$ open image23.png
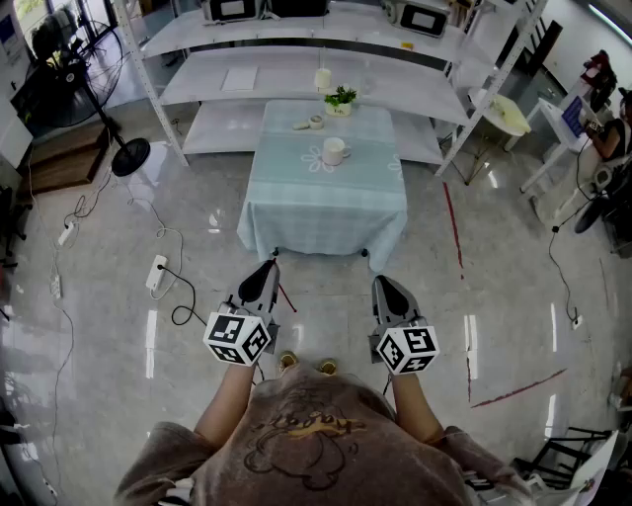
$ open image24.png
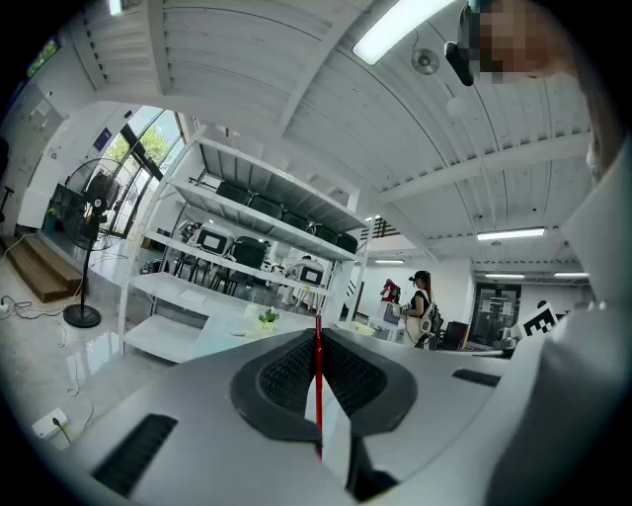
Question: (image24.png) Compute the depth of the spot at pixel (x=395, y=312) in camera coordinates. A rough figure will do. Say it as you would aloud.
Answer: Two hundred twenty-six centimetres

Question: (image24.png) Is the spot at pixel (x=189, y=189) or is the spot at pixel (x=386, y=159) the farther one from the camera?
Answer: The spot at pixel (x=386, y=159)

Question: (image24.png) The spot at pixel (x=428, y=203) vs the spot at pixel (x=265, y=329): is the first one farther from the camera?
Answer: Yes

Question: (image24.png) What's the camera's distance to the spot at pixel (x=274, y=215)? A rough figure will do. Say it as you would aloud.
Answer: One hundred twenty-seven centimetres

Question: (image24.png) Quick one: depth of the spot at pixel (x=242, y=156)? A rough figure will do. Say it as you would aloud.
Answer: One hundred five centimetres

